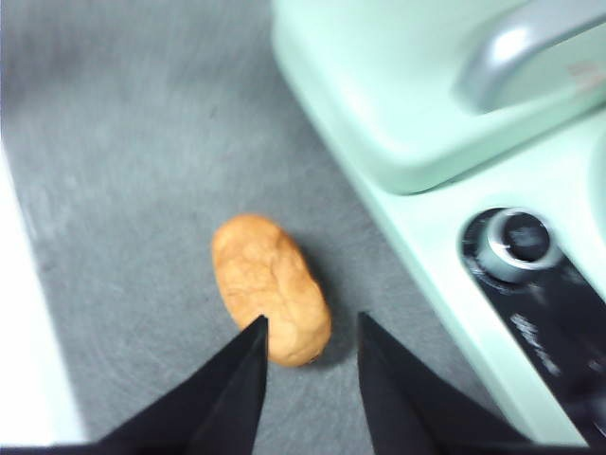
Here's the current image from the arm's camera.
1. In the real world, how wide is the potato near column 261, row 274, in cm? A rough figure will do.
5 cm
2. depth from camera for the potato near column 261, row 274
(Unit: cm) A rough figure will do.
23 cm
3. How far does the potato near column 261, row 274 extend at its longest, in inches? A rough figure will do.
4 in
